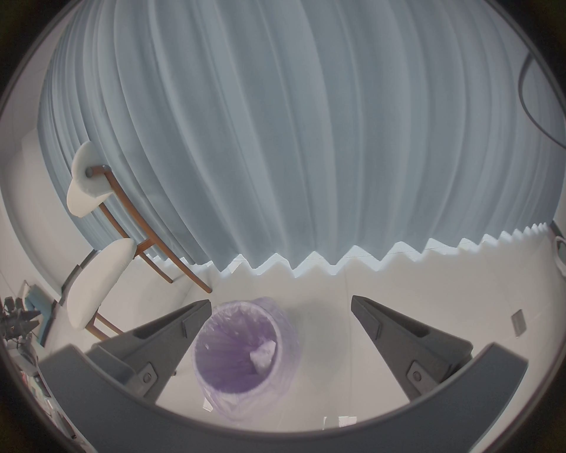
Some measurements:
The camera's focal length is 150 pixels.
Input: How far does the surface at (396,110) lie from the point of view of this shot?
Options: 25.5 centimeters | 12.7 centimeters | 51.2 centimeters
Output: 25.5 centimeters
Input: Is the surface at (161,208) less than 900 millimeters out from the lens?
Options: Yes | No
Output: Yes
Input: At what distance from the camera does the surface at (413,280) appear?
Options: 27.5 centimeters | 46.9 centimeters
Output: 46.9 centimeters
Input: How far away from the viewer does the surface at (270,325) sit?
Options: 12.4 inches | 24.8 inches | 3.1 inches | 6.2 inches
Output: 12.4 inches
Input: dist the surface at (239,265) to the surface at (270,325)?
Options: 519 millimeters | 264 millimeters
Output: 519 millimeters
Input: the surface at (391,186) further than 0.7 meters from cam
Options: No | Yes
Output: No
